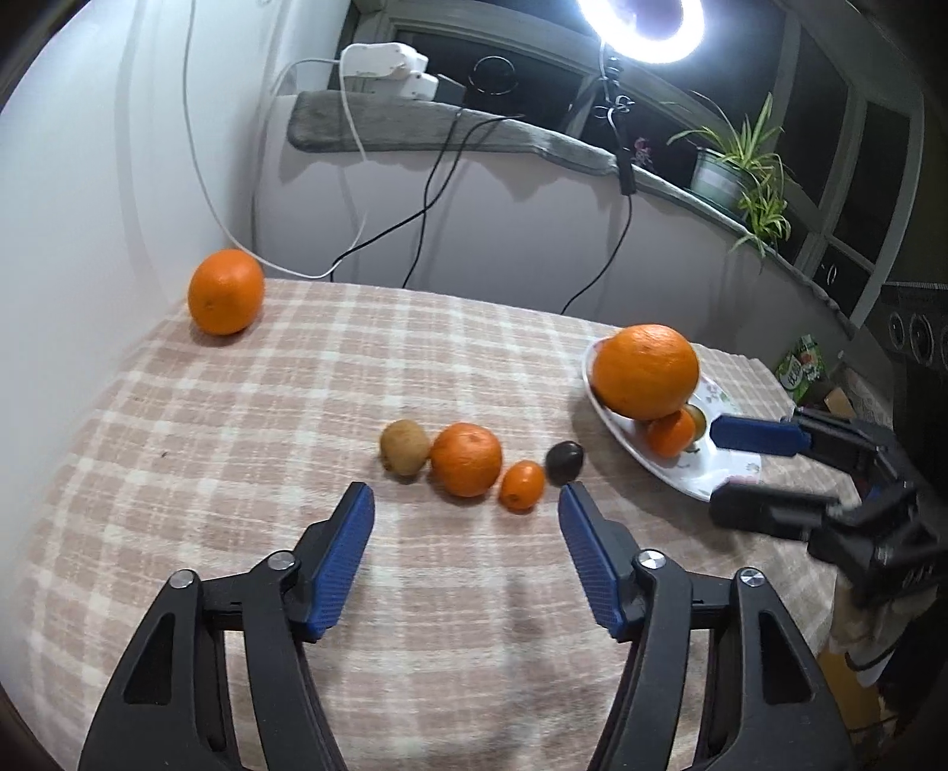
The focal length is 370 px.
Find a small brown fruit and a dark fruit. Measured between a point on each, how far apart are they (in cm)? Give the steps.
Small brown fruit: pixel (403, 443), depth ≈ 18.6 cm
Dark fruit: pixel (564, 459), depth ≈ 20.8 cm
Difference across the image ≈ 9.1 cm
Depth difference = 20.8 − 18.6 = 2.2 cm
Total distance = √(difference across the image² + depth difference²) = √(9.1² + 2.2²) = 9.4 cm
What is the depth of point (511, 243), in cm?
48.8
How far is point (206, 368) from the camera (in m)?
0.211
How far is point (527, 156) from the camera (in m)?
0.402
